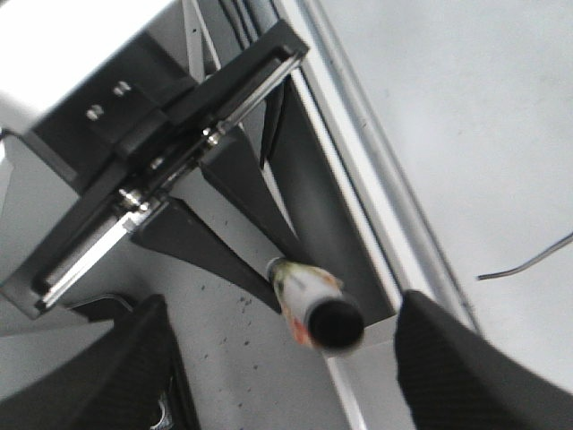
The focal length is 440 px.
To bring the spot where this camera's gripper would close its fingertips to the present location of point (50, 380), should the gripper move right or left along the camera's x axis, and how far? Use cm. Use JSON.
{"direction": "left", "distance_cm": 4.1}

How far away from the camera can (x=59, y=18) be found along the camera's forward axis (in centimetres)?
10.1

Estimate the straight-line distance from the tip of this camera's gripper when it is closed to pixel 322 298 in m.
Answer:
0.019

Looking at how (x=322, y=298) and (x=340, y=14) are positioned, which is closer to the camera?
(x=322, y=298)

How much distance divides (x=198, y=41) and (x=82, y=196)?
1.024 metres

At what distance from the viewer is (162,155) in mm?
171

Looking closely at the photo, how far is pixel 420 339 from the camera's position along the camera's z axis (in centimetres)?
9.5

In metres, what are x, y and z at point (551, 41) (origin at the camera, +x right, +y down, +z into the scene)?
(0.104, -0.065, 0.175)

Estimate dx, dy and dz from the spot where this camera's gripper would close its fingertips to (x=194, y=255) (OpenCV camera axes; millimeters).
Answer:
(-39, -12, 58)

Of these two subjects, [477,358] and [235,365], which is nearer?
[477,358]

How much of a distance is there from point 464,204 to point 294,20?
10.05 inches

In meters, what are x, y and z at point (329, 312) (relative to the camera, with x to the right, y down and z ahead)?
(0.012, 0.031, 0.130)

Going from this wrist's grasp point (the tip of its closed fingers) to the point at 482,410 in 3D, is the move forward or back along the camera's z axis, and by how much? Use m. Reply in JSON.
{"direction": "back", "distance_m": 0.049}

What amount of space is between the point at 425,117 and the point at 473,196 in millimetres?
56

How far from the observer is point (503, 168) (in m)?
0.219

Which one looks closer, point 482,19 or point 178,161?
point 178,161

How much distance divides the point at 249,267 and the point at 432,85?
0.152 metres

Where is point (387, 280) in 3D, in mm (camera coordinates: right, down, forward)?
(87, 67, 391)

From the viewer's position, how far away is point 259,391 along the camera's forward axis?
1030 millimetres

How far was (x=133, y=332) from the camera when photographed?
0.295ft

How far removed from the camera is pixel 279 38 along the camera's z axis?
0.188 meters

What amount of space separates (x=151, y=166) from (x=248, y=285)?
62mm

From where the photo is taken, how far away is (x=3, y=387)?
1.740 ft

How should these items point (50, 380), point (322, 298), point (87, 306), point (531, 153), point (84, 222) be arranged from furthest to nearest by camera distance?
1. point (87, 306)
2. point (531, 153)
3. point (84, 222)
4. point (322, 298)
5. point (50, 380)

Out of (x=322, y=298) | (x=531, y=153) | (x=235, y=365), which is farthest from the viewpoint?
(x=235, y=365)

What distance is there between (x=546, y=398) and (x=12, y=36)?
12.5 cm

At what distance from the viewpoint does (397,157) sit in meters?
0.309
